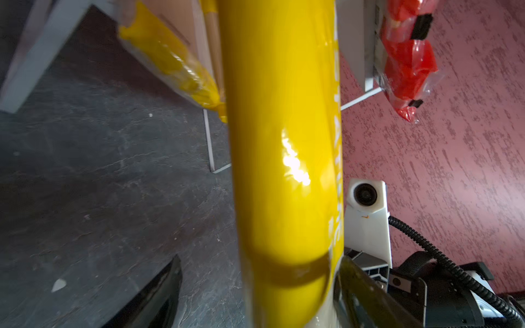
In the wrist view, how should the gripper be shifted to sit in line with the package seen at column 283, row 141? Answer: Right 0.3 inches; up 2.6 inches.
